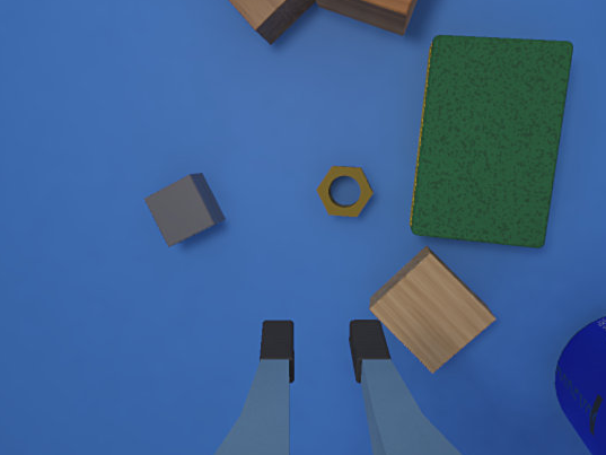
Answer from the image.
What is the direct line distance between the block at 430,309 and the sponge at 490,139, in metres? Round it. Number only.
0.09
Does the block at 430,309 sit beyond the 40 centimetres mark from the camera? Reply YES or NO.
NO.
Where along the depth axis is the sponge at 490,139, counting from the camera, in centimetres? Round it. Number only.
27
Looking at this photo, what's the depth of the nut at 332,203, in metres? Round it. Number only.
0.29
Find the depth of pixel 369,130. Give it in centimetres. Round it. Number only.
30
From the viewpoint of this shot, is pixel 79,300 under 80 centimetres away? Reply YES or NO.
YES.
